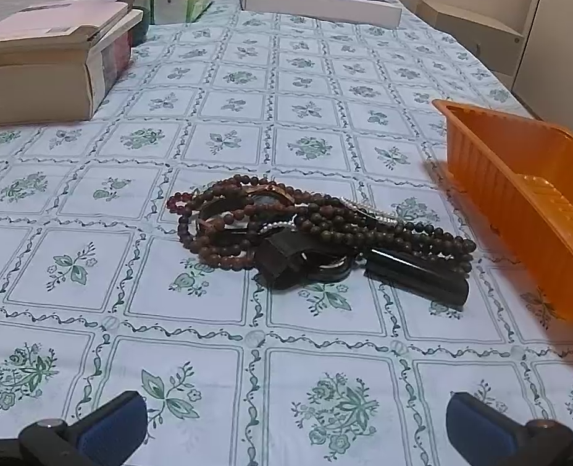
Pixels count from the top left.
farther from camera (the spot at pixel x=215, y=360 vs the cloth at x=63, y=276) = the cloth at x=63, y=276
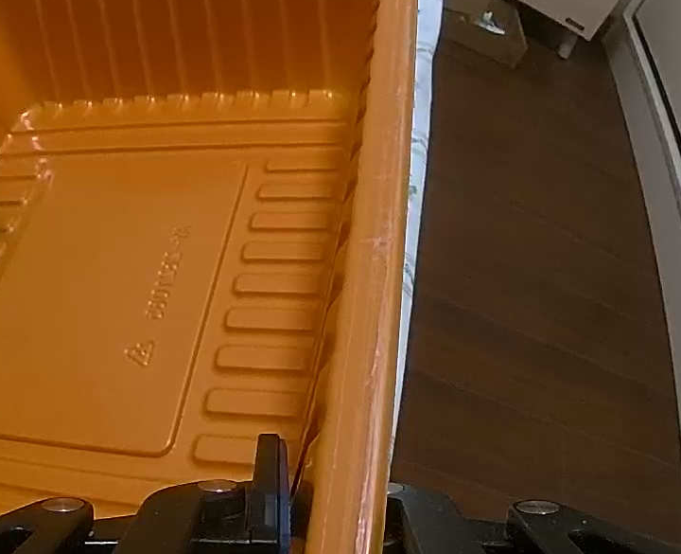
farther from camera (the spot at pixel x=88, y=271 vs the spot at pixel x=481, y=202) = the spot at pixel x=481, y=202
